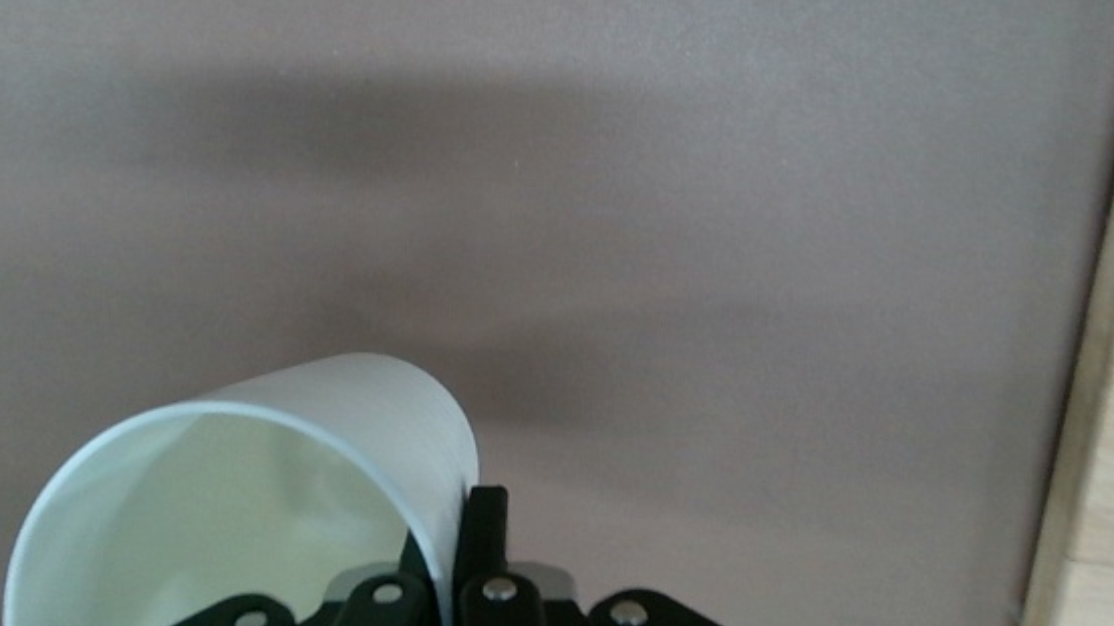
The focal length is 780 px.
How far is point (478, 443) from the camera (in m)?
0.259
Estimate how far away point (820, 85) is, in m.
0.230
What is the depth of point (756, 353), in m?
0.247
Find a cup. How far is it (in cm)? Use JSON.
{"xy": [276, 482], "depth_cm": 19.7}
